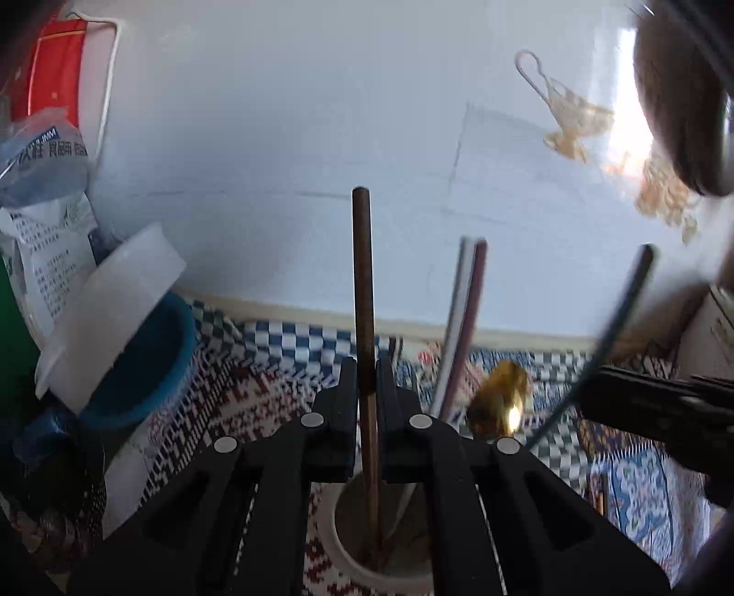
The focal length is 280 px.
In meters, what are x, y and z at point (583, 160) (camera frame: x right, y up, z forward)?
(0.193, 0.121, 0.175)

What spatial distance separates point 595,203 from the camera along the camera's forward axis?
0.198 m

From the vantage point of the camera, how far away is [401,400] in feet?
0.308

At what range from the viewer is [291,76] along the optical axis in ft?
0.519

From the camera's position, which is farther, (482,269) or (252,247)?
(252,247)

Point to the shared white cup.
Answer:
(348,546)

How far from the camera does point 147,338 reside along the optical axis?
0.247 m

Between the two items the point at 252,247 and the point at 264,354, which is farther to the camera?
the point at 264,354

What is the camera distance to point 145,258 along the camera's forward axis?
147mm

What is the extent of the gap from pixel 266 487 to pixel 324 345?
241mm

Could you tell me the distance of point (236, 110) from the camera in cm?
17.3

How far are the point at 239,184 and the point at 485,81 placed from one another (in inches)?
8.58

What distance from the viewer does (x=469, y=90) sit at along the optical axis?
0.158 m

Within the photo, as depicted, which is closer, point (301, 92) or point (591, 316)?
point (301, 92)

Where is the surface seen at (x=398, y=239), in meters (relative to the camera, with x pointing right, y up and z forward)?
(0.027, 0.049, 0.244)

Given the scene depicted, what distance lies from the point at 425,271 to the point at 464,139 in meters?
0.126

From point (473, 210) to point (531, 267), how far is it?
9.3 cm

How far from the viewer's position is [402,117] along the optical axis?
178mm
